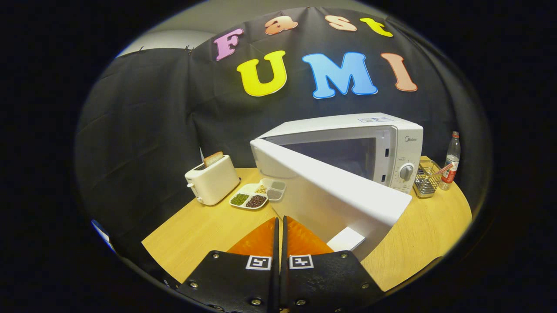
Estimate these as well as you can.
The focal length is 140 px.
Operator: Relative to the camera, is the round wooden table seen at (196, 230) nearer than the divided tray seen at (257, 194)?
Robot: yes
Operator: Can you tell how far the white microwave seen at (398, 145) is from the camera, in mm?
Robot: Looks like 212 millimetres.
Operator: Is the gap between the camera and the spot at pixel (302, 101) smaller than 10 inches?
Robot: no
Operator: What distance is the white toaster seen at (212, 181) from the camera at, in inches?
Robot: Around 19.3 inches.
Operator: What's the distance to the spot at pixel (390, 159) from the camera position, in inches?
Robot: Close to 9.4 inches.
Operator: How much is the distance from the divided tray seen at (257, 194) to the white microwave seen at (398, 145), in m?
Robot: Somewhere around 0.470 metres.
